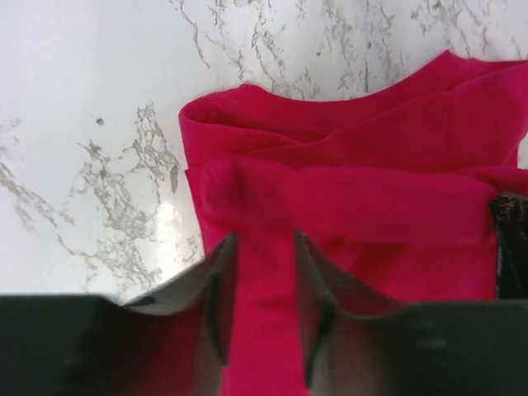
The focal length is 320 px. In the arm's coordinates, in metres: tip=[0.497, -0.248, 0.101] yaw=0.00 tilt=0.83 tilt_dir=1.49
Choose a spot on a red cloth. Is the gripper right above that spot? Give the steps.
Red cloth: pixel (389, 175)
Going straight down, the gripper lands at: (258, 225)
Offset right in the image: about 0.078 m
Offset up in the image: about 0.030 m
Image right, in the arm's axes = (cos(yaw), sin(yaw)) = (cos(0.00), sin(0.00)) = (1.000, 0.000)
Image up, in the arm's axes = (-sin(yaw), cos(yaw)) = (0.000, 1.000)
Move = offset right * image right + offset up * image up = 0.078 * (1.000, 0.000) + 0.030 * (0.000, 1.000) = (0.078, 0.030) m
Target = tip + move = (0.497, -0.248) + (0.078, 0.030) = (0.575, -0.218) m
Distance to move = sqrt(0.078^2 + 0.030^2) = 0.084 m
Lined up (within 0.02 m)? 0.084 >= 0.02, so no
